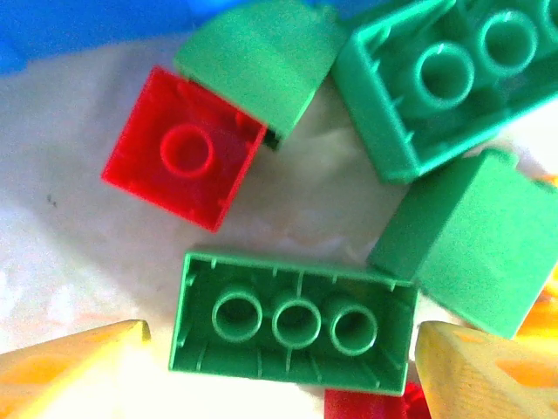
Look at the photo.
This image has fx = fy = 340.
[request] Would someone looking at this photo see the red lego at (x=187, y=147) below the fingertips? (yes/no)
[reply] No.
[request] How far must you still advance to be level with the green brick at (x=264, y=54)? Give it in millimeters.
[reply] Around 18 millimeters to go.
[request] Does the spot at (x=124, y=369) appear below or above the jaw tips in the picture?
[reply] In the picture, the spot at (x=124, y=369) is below the jaw tips.
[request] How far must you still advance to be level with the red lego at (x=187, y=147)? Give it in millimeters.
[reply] Around 20 millimeters to go.
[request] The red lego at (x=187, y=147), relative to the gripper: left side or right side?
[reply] Left for the red lego at (x=187, y=147).
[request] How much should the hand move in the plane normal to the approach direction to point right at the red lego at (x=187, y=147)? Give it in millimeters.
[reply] To line the gripper up with the red lego at (x=187, y=147) in its own frame, it should move 26 millimeters to the left and 42 millimeters up.
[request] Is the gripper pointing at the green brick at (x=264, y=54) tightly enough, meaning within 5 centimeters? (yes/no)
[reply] no
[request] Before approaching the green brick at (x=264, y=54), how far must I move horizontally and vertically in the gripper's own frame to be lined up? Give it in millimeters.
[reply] The gripper should go 5 millimeters to the left and 65 millimeters up.
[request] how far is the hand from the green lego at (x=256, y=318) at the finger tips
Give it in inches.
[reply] About 0.3 inches from the green lego at (x=256, y=318).
